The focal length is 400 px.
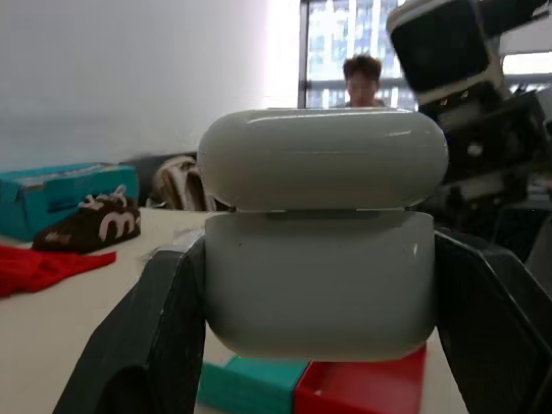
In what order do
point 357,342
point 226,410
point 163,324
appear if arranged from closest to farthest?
point 163,324 < point 357,342 < point 226,410

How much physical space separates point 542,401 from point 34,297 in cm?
55.1

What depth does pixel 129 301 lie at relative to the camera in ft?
0.223

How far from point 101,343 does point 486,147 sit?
19.2 cm

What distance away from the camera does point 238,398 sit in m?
0.277

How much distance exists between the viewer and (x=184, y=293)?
77 mm

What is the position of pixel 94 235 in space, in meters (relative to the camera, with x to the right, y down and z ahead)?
(-0.299, 0.047, 0.655)

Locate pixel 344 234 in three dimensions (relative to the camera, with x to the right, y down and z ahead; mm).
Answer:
(15, 6, 88)

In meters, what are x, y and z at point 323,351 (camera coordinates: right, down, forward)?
(0.010, 0.031, 0.086)

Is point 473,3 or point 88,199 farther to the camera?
point 88,199

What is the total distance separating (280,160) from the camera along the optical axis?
3.16 inches

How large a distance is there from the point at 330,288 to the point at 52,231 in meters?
0.659

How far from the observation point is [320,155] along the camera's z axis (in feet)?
0.262

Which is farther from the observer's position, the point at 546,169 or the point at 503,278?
the point at 546,169

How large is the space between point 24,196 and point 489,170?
0.740 meters

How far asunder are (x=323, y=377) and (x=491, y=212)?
19.6 centimetres

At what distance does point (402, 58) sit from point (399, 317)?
6.44 inches

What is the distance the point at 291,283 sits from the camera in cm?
8.6

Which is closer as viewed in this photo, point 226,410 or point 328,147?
point 328,147

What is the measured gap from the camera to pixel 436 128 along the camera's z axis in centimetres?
8.3

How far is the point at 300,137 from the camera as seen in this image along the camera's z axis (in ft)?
0.264

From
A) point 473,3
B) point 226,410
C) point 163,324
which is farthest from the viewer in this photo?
point 226,410

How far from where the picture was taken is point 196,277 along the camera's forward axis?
87 millimetres
